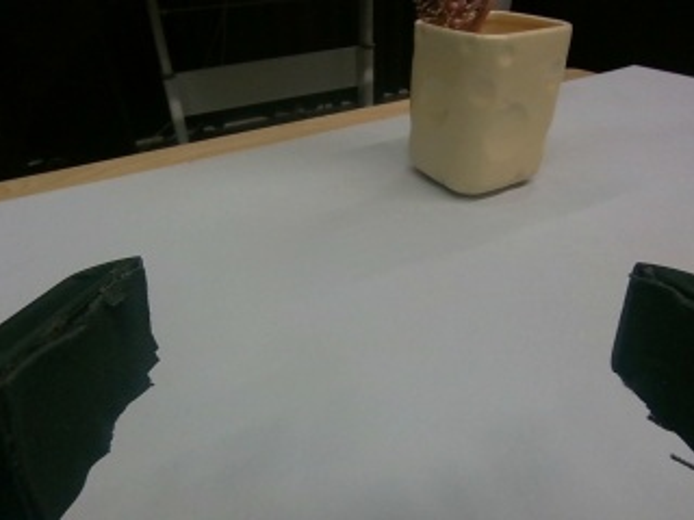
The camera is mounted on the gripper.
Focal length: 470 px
I'm trying to figure out if the surface at (148,399) or the cup located at (484,100) is closer to the camera. Which? Use a full sentence.
Answer: In this photo, of the surface at (148,399) and the cup located at (484,100), the one closer to the camera is the surface at (148,399).
I'm trying to figure out if the surface at (276,105) or the surface at (577,200) is closer to the camera. Which? Use a full sentence.
Answer: In this photo, of the surface at (276,105) and the surface at (577,200), the one closer to the camera is the surface at (577,200).
I'm trying to figure out if the surface at (315,475) or the surface at (419,61) is closer to the camera. Which? Use a full sentence.
Answer: In this photo, of the surface at (315,475) and the surface at (419,61), the one closer to the camera is the surface at (315,475).
What's the distance to the surface at (289,24) from the camera position? No need to be exact. Use a full sentence.
Answer: The scene depth at the surface at (289,24) is 1.73 meters.
Please determine how far apart the cup located at (484,100) and the surface at (371,76) are. No need to be exact. Use a full sentence.
Answer: The straight-line distance between the cup located at (484,100) and the surface at (371,76) is 1.62 meters.
what depth is the surface at (371,76) at
No need to be exact. Use a full sentence.
Answer: The camera is separated from the surface at (371,76) by 1.80 meters.
How far apart, point to point, are the surface at (289,24) and the surface at (577,200)? No need to be exact. Use a full sentence.
Answer: The distance separating the surface at (289,24) and the surface at (577,200) is roughly 1.66 meters.
